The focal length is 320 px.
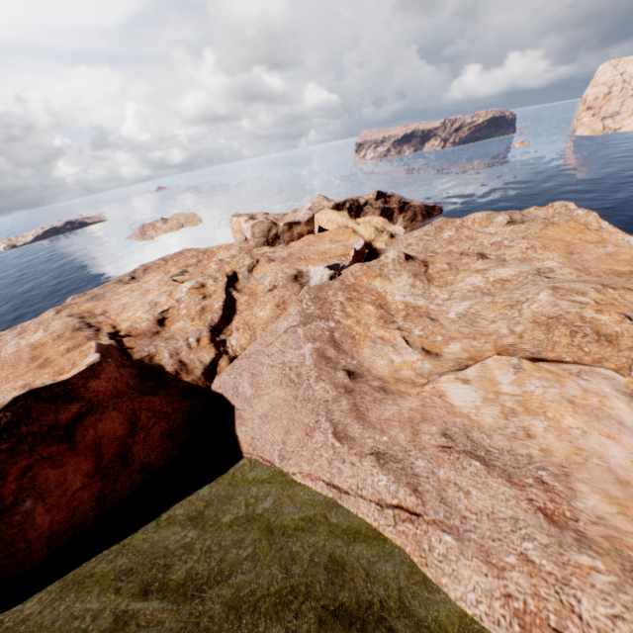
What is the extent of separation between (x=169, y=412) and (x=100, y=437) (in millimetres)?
4961

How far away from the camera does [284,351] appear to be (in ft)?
85.4

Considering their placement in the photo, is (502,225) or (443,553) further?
(502,225)

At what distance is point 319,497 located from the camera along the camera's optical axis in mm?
15672

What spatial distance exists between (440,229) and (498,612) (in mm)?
51510

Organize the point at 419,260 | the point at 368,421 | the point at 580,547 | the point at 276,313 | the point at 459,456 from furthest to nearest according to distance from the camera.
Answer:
the point at 419,260
the point at 276,313
the point at 368,421
the point at 459,456
the point at 580,547

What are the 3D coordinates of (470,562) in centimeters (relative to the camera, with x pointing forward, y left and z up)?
(1144, -556, -888)

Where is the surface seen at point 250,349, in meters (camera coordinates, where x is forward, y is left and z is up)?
(29.97, 6.23, -3.14)

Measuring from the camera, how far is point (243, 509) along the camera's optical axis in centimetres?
1530

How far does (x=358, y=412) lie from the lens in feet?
60.9

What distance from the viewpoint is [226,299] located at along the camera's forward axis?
38.6m

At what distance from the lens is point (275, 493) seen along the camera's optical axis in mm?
16328

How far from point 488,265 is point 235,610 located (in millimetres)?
33282

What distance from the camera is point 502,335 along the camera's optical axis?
75.5 feet

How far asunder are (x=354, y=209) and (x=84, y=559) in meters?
73.9

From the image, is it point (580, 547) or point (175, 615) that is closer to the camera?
point (175, 615)

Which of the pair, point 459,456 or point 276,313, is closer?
point 459,456

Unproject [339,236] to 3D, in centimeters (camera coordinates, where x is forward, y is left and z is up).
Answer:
(5562, -408, 1399)

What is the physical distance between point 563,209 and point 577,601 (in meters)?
59.7

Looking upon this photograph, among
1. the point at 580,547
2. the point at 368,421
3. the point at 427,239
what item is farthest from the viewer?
the point at 427,239

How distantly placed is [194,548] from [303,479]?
595 centimetres

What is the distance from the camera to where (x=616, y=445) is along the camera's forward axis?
14.4 meters

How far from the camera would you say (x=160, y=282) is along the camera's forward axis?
156 ft
